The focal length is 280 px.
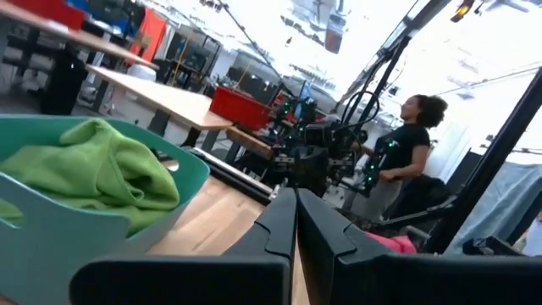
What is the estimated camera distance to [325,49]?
198.66 inches

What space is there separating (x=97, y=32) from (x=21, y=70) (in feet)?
3.624

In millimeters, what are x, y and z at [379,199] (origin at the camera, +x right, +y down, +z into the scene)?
(797, 334, 2041)

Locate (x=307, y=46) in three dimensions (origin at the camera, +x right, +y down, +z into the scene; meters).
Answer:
(0.645, -2.008, 5.061)

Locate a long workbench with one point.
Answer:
(157, 95)

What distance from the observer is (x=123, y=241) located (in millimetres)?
257

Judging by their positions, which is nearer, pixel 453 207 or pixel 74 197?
pixel 74 197

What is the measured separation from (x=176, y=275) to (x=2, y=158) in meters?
0.385

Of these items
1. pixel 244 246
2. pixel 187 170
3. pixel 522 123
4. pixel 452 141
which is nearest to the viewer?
pixel 244 246

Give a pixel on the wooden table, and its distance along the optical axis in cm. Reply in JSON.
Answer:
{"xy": [212, 224], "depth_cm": 53.6}

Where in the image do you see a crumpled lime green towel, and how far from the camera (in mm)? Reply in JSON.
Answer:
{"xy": [94, 170], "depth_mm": 275}

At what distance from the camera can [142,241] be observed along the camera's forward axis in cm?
31.7

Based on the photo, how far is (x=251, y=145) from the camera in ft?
6.051

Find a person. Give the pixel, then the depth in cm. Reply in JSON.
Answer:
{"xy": [406, 144], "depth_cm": 205.5}

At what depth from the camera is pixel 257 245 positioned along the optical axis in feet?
0.203

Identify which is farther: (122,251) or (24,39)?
(24,39)

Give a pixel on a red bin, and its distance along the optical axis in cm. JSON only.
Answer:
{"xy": [244, 105], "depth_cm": 216.9}

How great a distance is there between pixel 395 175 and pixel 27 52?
4.012 metres

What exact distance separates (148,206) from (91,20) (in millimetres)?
4617

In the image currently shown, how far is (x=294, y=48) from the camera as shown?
509.2cm

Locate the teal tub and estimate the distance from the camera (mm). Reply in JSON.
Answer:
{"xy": [94, 224], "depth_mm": 219}

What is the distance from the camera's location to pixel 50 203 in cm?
20.2

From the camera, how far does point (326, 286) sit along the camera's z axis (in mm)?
69
